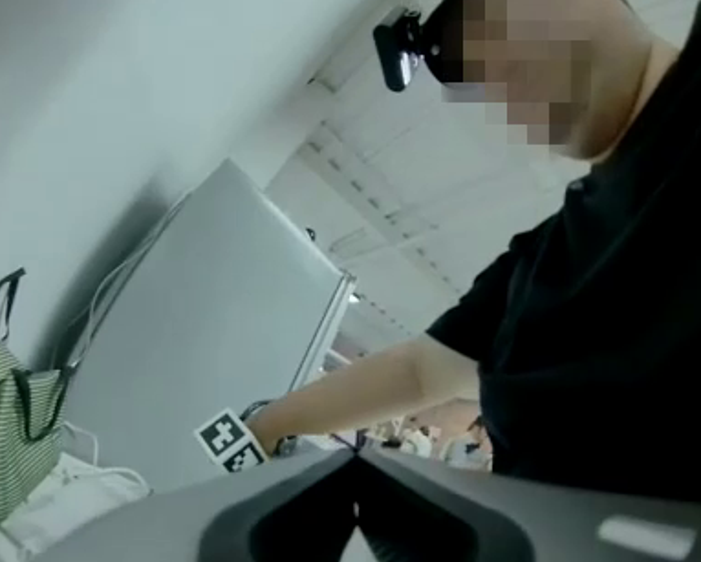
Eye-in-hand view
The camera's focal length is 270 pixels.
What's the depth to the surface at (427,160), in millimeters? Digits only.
1862
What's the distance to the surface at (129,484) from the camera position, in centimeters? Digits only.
29.6
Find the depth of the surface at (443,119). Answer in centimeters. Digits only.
156.8
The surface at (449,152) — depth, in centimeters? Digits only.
174.8
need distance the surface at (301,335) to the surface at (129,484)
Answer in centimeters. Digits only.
51.9
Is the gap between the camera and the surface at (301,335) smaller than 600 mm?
Nope
